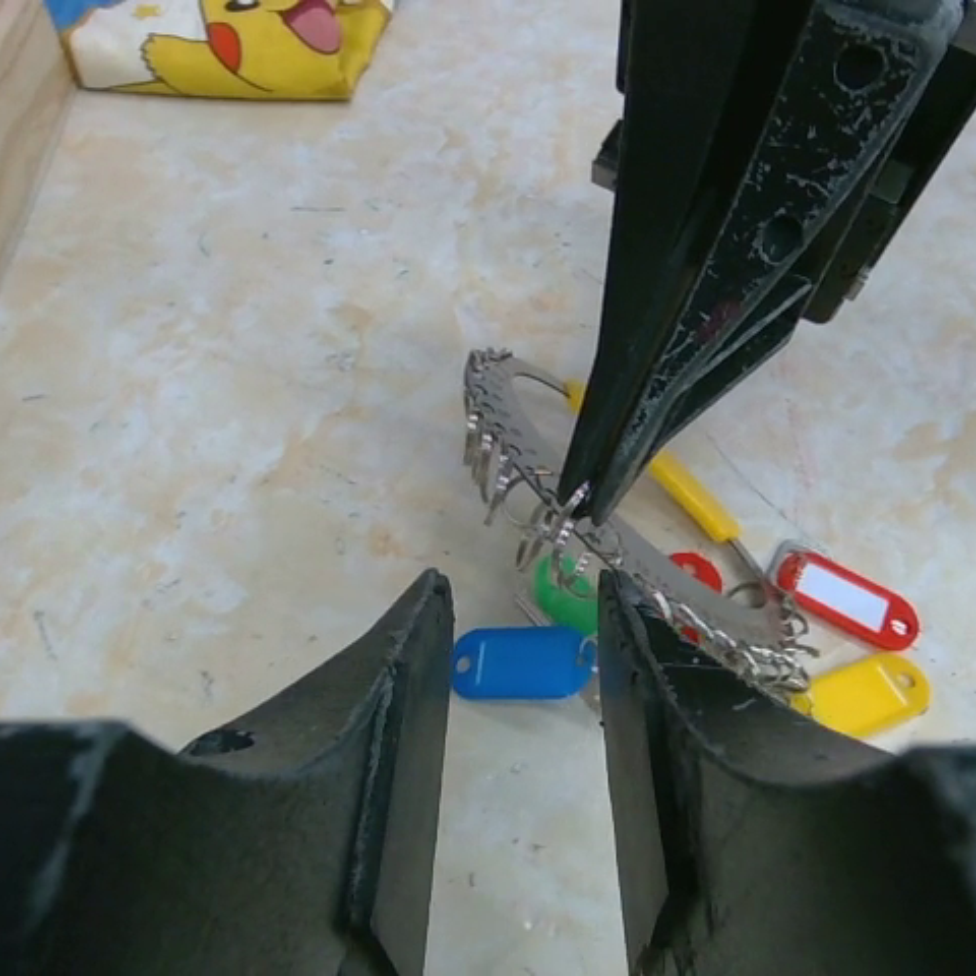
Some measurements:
Turning the picture 90 degrees clockwise into portrait, which half would hold the yellow-tagged key seen at [861, 700], the top or bottom?
=> bottom
From the camera's view, is it false that the red tag seen at [873, 615] is to the right of the gripper?
=> no
